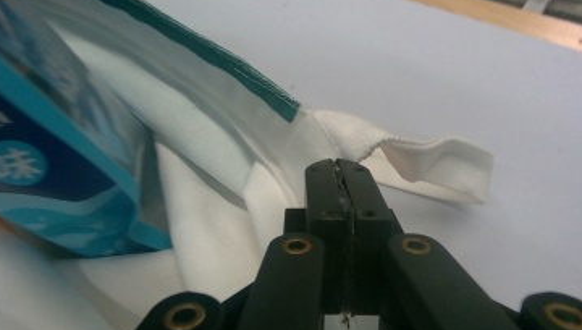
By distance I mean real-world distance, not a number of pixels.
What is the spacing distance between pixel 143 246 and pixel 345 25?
8.65 inches

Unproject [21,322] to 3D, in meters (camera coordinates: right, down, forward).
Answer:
(-0.124, 0.073, 0.166)

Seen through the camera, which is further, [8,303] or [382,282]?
[8,303]

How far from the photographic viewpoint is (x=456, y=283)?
6.0cm

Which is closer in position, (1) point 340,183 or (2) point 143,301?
(1) point 340,183

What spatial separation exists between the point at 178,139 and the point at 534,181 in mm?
192

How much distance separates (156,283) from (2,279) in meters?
0.075

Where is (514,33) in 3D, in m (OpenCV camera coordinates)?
(0.167, -0.098, 0.255)

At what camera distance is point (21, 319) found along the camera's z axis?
0.166m

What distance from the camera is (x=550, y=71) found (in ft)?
0.751

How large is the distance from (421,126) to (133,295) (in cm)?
18.5

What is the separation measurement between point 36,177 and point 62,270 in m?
0.073

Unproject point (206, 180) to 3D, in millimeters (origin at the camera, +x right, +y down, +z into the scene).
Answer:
(-44, 8, 185)

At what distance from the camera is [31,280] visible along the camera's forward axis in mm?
175

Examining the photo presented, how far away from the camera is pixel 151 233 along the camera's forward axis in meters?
0.172

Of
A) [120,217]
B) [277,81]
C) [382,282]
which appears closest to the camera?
[382,282]

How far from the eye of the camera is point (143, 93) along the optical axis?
0.180m

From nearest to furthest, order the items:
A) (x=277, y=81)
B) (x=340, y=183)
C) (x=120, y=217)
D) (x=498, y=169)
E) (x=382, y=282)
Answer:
(x=382, y=282) < (x=340, y=183) < (x=120, y=217) < (x=498, y=169) < (x=277, y=81)

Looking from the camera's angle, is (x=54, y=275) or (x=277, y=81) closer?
(x=54, y=275)

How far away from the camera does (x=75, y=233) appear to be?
154 millimetres

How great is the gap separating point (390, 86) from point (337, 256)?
0.184m

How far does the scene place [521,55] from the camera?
0.790 feet

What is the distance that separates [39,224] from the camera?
145mm
